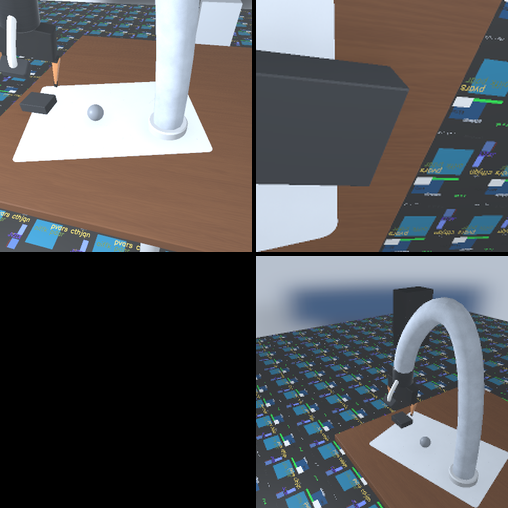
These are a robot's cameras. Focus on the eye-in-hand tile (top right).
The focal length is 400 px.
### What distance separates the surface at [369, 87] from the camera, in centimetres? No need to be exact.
17 cm

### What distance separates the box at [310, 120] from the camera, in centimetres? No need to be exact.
17 cm

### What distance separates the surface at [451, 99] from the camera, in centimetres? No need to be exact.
22 cm

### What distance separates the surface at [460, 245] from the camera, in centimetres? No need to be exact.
197 cm

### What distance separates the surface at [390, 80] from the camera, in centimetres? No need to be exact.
18 cm

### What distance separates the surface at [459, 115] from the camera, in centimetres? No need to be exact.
147 cm

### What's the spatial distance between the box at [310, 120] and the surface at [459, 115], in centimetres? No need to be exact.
134 cm

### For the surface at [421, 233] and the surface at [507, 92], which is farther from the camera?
the surface at [421, 233]

